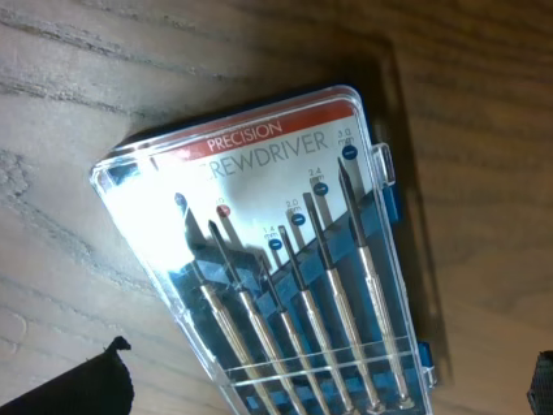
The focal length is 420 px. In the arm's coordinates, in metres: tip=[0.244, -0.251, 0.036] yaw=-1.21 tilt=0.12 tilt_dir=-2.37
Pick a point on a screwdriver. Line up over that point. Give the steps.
Screwdriver: at (372, 280)
Where the gripper would land: (320, 275)
Gap right in the picture ~ 0.016 m
Gap up in the picture ~ -0.002 m
Picture right, in the arm's axes = (cos(yaw), sin(yaw)) = (cos(-1.21), sin(-1.21)) = (0.353, -0.936)
Picture up, in the arm's axes = (-sin(yaw), cos(yaw)) = (0.936, 0.353)
Move = gap right * picture right + gap up * picture up = 0.016 * (0.353, -0.936) + (-0.002) * (0.936, 0.353) = (0.004, -0.016) m
Target = tip + move = (0.244, -0.251) + (0.004, -0.016) = (0.248, -0.267) m
Length of the move = sqrt(0.004**2 + (-0.016)**2) = 0.016 m
Already lined up (within 0.02 m)? 0.016 < 0.02, so yes
